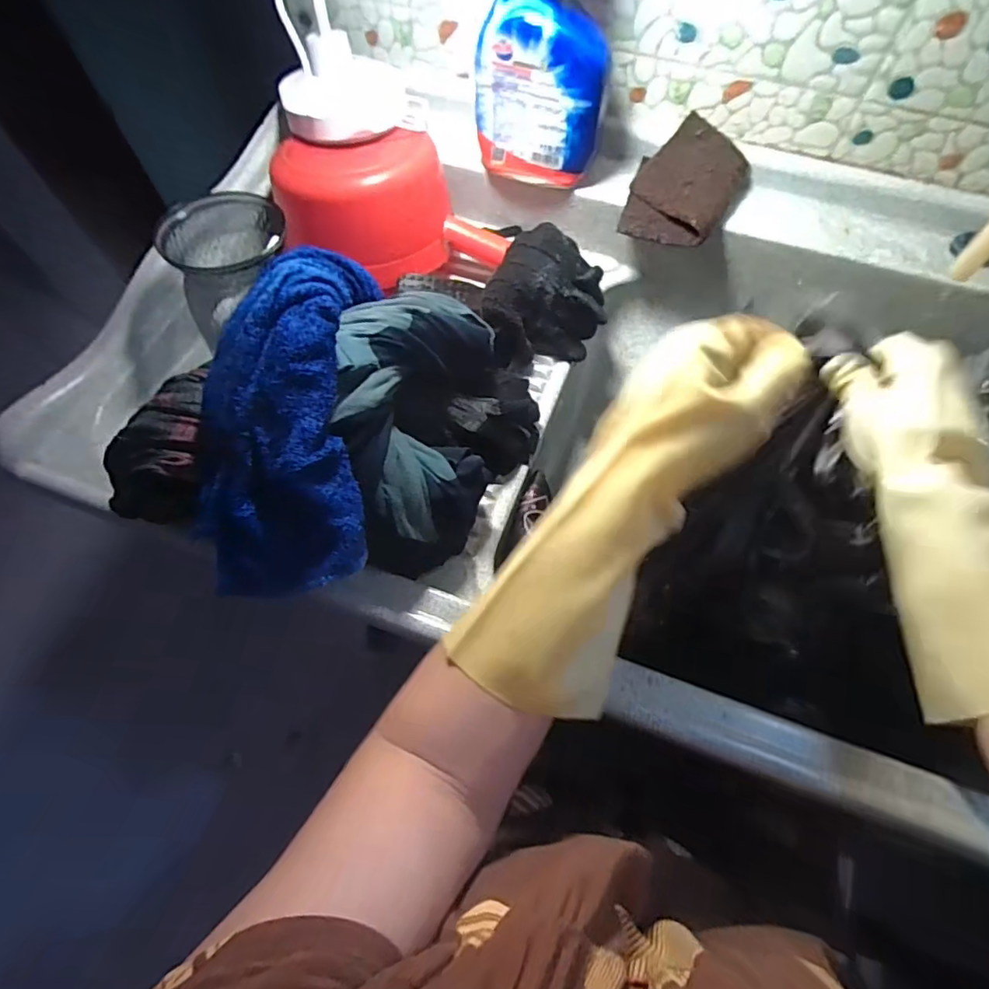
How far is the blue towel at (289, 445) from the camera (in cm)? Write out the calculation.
Edges: (298, 247), (277, 594)
True size ≈ 22.8 cm
Size in the image = √((298 − 277)² + (594 − 247)²) = 348 px
Focal length ≈ 550 px
Depth = focal length × true size / size in the image = 550 × 22.8 / 348 = 36.0 cm
